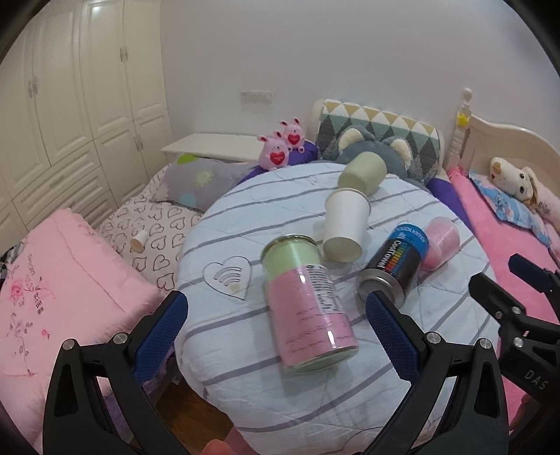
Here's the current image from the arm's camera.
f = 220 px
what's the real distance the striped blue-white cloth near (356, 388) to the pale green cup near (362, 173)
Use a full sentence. The distance of the striped blue-white cloth near (356, 388) from the pale green cup near (362, 173) is about 13.5 inches.
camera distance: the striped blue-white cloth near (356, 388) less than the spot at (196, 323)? yep
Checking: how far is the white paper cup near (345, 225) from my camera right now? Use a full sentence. From the viewpoint of this photo, the white paper cup near (345, 225) is 10.3 inches away.
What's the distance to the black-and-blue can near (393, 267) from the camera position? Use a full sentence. The estimated depth of the black-and-blue can near (393, 267) from the camera is 7.8 inches.
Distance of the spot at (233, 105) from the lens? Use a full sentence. Relative to the camera, the spot at (233, 105) sits at a depth of 53.4 inches.
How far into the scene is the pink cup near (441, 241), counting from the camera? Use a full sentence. The camera is separated from the pink cup near (441, 241) by 9.3 inches.
